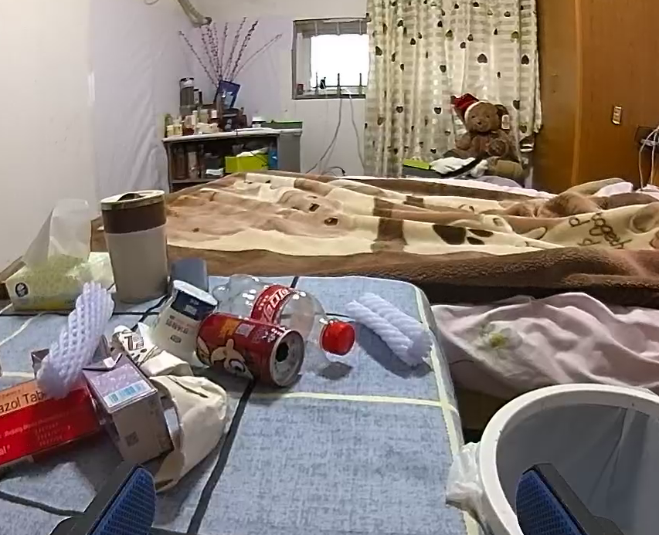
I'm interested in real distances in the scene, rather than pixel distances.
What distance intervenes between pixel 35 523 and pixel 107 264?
1.467 ft

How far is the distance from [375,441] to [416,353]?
0.114 m

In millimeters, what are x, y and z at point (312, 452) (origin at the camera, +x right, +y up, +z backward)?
(-12, -124, -305)

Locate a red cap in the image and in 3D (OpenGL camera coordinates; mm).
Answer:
[338, 339], at (8, -61, -403)

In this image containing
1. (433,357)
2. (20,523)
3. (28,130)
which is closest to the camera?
(20,523)

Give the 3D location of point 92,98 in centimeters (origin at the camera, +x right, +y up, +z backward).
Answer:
(-108.8, 82.8, -193.6)

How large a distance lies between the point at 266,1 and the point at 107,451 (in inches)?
119.76

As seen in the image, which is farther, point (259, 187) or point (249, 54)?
point (249, 54)

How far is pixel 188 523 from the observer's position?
0.780ft

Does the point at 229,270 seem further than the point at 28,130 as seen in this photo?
No

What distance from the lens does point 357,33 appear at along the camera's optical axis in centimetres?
271.5

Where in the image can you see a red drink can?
(249, 349)

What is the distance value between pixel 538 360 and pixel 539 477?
2.041 feet

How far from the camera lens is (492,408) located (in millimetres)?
674

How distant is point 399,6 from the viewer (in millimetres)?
2526

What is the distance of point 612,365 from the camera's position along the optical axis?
0.621m

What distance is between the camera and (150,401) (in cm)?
28.3

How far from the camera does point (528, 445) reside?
0.337m

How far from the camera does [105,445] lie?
304mm
